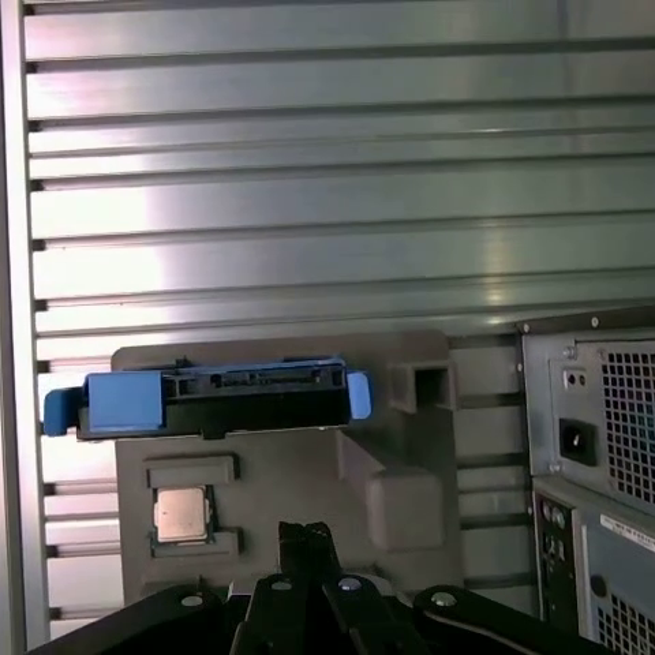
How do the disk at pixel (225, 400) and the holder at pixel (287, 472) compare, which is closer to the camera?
the disk
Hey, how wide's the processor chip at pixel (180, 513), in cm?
3.4 centimetres
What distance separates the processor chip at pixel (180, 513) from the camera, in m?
0.332 metres
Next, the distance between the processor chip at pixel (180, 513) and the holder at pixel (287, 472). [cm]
7.1 centimetres
